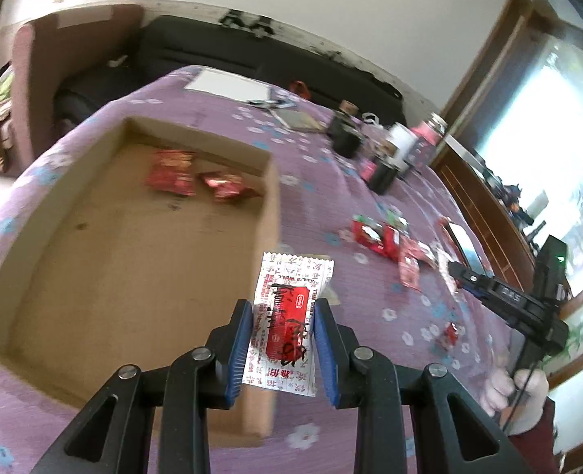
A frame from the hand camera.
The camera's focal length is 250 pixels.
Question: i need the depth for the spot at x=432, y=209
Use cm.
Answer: Looks like 50.7 centimeters.

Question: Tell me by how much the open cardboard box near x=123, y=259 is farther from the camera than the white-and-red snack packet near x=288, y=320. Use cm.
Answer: The gap is 5.2 centimeters.

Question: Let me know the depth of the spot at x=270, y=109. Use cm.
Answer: Around 49.7 centimeters.

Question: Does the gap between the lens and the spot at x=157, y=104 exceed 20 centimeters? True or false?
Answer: True

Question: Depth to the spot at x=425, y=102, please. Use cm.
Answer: I'd estimate 154.9 centimeters.

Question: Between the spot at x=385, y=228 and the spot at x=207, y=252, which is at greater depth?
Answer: The spot at x=385, y=228 is further.

